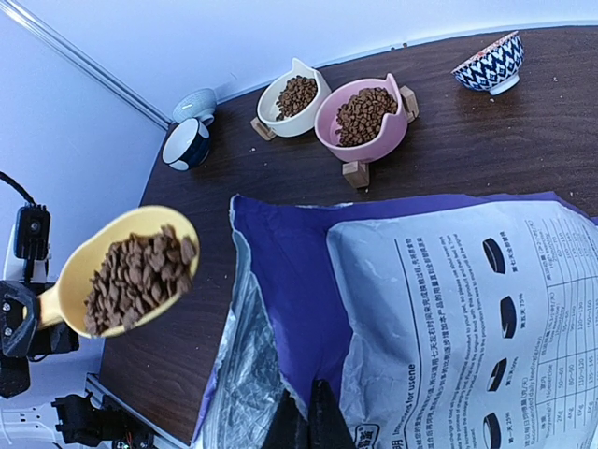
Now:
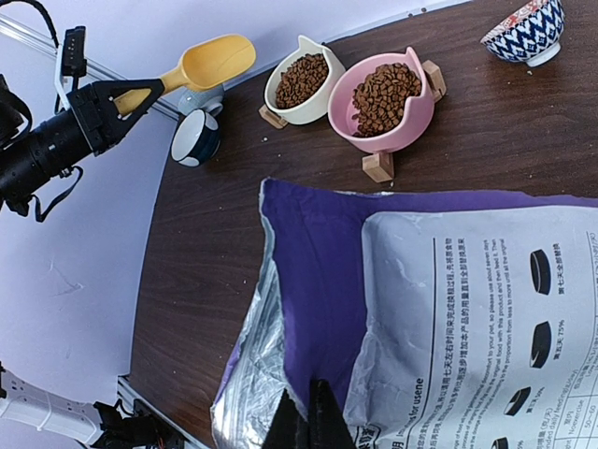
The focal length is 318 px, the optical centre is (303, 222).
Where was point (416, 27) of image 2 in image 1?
[397, 59]
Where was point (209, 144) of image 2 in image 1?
[200, 150]
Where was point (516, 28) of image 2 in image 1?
[480, 61]
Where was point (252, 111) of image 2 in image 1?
[243, 124]
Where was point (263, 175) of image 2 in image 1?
[248, 181]
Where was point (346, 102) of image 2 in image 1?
[330, 119]
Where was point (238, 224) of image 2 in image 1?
[222, 224]
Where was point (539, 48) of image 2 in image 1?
[500, 78]
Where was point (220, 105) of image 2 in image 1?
[212, 117]
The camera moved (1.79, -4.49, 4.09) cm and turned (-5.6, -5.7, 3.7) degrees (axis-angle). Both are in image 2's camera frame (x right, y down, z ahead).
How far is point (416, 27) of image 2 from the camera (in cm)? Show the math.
Match in image 1: (397, 59)
Lens distortion: too large to triangulate
Depth ≈ 39.6 cm
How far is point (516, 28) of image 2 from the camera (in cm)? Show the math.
Match in image 1: (480, 61)
Lens distortion: too large to triangulate
Depth ≈ 22.0 cm
